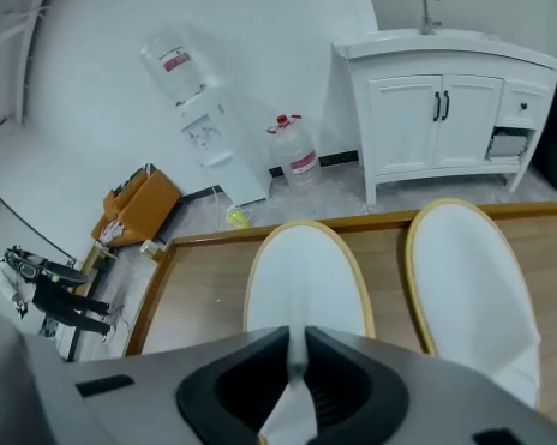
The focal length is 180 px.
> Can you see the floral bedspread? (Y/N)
N.
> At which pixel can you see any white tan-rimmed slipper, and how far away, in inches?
column 303, row 274, 5.7 in
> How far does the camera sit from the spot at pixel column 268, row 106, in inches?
44.2 in or so.
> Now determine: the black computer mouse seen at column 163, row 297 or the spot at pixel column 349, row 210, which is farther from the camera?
This photo doesn't show any black computer mouse.
